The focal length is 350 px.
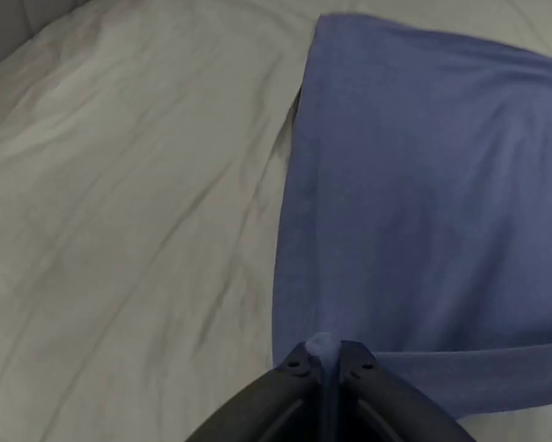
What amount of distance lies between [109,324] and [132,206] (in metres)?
0.084

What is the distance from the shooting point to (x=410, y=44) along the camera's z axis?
342 millimetres

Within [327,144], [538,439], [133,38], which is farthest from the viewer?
[133,38]

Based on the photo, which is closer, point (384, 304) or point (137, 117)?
point (384, 304)

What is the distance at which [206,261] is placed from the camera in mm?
200

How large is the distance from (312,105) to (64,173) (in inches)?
8.49

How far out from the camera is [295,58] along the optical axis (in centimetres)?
33.5

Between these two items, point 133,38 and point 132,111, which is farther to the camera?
point 133,38

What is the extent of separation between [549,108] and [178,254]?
37.0 centimetres

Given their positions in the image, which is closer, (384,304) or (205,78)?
(384,304)

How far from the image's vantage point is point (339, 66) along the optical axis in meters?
0.317

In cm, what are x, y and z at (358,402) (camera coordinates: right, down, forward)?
(1.9, 4.6, 7.9)

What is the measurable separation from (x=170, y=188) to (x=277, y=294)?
10.9 cm

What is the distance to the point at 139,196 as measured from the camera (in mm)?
234

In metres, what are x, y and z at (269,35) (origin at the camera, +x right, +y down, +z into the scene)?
(-0.013, -0.222, 0.378)

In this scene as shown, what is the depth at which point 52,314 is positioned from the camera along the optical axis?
18.2 centimetres

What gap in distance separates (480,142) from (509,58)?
199 mm

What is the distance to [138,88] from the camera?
320 millimetres

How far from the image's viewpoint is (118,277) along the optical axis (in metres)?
0.196

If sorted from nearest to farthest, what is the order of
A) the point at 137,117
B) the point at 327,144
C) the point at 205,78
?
1. the point at 327,144
2. the point at 137,117
3. the point at 205,78

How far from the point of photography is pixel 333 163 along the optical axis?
23.8cm

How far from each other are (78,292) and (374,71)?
31.2cm

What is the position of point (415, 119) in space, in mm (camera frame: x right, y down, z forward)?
(116, -86, 265)
